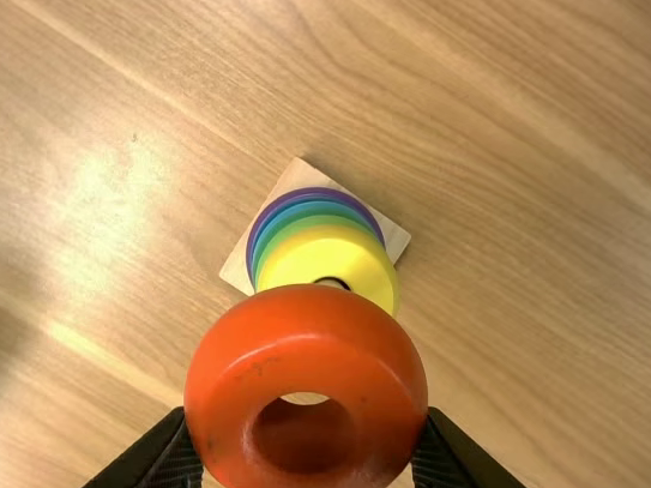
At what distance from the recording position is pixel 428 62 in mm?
282

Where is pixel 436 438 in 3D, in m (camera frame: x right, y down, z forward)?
(0.019, 0.034, 0.080)

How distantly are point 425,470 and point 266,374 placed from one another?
3.7cm

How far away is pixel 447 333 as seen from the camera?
0.997 feet

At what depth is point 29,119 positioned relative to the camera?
274mm

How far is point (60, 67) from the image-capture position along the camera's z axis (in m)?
0.27

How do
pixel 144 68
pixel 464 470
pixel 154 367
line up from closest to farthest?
pixel 464 470, pixel 144 68, pixel 154 367

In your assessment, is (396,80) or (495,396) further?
(495,396)

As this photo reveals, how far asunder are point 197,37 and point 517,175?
210 millimetres

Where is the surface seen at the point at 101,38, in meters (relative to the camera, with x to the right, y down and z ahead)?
(-0.131, -0.120, 0.271)

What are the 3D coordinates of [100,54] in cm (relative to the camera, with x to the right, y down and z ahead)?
(-13.3, -11.2, 27.2)

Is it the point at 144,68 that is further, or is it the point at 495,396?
the point at 495,396

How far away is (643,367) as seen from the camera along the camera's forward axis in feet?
1.03

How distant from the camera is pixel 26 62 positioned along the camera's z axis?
0.27 m

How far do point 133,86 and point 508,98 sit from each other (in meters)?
0.22

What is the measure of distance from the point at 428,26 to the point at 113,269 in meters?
0.24

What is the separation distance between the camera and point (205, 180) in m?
0.28

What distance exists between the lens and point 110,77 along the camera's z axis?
0.27m

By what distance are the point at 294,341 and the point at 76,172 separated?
0.848 feet

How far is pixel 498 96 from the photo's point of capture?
28.6cm

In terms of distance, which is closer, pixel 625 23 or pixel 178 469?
pixel 178 469

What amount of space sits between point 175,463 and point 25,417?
292 mm

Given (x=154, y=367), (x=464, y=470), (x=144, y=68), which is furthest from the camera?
(x=154, y=367)
